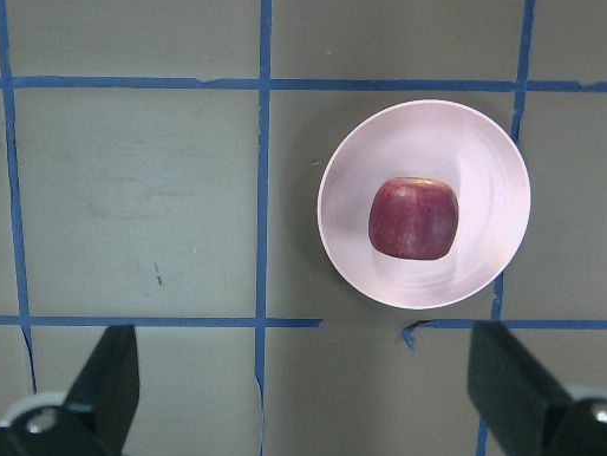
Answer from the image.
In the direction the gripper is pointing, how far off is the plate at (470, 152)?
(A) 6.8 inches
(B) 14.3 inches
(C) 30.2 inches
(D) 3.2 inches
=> B
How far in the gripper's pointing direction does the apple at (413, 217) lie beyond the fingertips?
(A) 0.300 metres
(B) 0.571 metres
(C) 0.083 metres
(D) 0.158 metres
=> A
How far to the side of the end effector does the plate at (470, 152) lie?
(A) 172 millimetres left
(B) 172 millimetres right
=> B
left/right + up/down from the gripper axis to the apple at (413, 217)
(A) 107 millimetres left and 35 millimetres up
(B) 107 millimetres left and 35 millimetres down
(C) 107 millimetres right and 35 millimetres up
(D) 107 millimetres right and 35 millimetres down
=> D
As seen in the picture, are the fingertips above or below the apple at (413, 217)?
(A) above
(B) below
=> B
